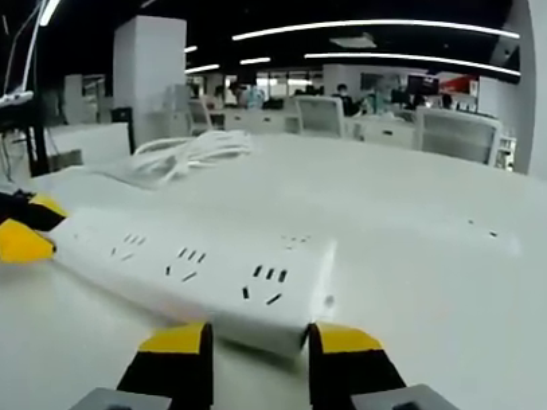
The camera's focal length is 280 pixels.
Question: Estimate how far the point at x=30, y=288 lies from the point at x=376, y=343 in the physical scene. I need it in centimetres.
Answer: Roughly 22.7 centimetres.

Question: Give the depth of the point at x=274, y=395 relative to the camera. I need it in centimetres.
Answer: Roughly 10.3 centimetres.

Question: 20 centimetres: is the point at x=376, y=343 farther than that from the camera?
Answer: No.

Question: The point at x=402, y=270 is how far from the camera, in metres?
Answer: Roughly 0.189 metres.

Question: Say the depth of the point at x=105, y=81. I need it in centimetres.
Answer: Roughly 434.6 centimetres.

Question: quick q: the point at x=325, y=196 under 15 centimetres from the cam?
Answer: No.

